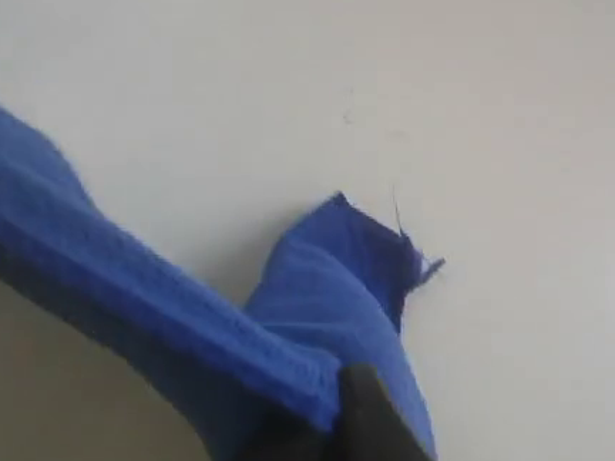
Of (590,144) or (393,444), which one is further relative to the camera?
(590,144)

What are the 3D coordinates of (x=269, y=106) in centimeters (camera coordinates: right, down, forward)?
(-2.2, -7.2, 40.8)

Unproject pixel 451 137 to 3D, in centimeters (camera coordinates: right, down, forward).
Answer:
(8.6, -5.5, 41.5)

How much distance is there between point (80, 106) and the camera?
15.65 inches

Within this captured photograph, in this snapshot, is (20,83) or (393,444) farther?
(20,83)

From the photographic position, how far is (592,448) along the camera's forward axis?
0.374m

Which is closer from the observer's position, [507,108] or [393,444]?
[393,444]

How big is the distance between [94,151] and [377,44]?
17.8 cm

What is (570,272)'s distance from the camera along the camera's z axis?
0.399 metres

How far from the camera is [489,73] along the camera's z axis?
1.403 ft

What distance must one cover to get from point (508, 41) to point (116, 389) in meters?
0.306

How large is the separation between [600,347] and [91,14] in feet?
1.132

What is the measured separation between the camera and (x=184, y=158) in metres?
0.395

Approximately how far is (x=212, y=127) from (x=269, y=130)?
0.106 ft

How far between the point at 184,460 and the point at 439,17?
0.296m

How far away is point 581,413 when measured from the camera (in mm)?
379

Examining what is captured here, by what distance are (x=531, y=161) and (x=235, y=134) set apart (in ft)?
0.576

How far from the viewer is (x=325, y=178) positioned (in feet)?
1.317

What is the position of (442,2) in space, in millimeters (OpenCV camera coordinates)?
(84, -142, 437)

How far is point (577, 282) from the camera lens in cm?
39.8

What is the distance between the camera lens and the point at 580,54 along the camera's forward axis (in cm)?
43.6
